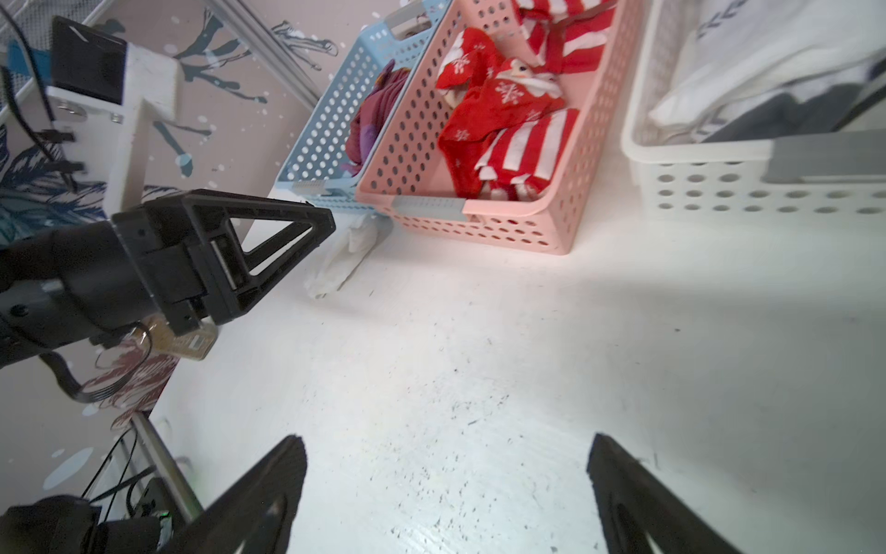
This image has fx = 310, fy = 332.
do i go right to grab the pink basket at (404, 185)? No.
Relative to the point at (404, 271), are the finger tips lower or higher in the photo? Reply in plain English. The finger tips are lower in the photo.
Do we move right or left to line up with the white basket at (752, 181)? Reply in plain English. To line up with the white basket at (752, 181), the gripper must shift right.
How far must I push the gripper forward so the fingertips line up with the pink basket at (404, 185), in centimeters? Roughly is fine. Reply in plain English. Only counting the approach direction, the pink basket at (404, 185) is forward of the fingertip plane by 31 centimeters.
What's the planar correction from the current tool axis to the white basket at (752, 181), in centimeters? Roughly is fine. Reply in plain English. In gripper coordinates, pointing the fingers straight at the white basket at (752, 181) calls for a shift of 17 centimeters right and 5 centimeters up.
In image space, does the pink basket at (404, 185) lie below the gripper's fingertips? No.
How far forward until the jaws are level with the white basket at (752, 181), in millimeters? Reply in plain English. Depth-wise, along the approach, the white basket at (752, 181) lies in front of the fingers by 111 millimeters.
